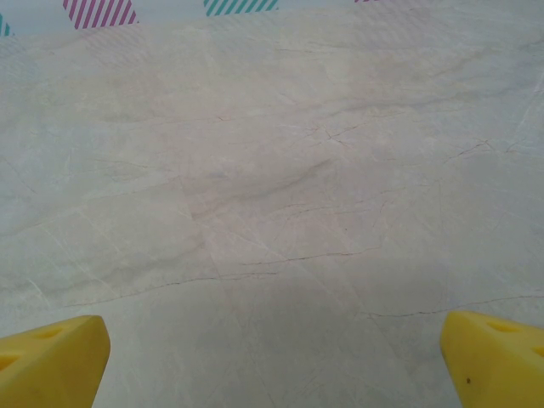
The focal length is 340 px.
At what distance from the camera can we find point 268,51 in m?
0.320

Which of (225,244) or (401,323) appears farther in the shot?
(225,244)

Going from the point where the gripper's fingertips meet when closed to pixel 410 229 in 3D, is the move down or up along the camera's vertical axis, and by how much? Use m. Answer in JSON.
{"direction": "up", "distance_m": 0.022}

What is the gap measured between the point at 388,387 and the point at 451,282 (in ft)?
0.194

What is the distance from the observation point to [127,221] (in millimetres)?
207

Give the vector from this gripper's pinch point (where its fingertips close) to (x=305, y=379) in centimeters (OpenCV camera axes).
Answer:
(1.4, 3.9, 4.9)

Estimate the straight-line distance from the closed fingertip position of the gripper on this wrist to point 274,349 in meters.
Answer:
0.065

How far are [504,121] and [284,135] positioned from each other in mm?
149

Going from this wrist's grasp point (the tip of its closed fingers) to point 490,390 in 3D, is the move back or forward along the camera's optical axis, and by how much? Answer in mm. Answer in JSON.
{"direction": "back", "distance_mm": 19}

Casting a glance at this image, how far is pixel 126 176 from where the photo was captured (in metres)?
0.234

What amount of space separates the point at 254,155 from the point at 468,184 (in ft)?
0.439

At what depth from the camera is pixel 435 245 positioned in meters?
0.173

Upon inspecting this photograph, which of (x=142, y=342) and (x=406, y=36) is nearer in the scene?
(x=142, y=342)

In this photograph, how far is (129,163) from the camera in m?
0.241

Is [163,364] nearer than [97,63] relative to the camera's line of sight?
Yes

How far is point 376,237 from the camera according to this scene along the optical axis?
18.0cm

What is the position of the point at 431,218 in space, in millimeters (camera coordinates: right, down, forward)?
(90, 8, 183)

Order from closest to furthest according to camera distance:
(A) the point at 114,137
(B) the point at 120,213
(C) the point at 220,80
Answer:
(B) the point at 120,213
(A) the point at 114,137
(C) the point at 220,80

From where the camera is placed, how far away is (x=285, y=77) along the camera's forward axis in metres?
0.288

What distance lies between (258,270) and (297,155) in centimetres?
8.8

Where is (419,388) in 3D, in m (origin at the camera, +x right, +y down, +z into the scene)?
(0.062, 0.074, 0.134)

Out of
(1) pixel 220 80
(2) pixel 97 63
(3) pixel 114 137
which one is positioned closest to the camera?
(3) pixel 114 137

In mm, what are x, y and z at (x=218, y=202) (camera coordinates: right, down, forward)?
(-31, -2, 208)

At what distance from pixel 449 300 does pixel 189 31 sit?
36.2 centimetres

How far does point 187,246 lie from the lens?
19.1cm

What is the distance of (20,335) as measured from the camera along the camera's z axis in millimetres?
79

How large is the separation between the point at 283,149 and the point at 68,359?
0.593ft
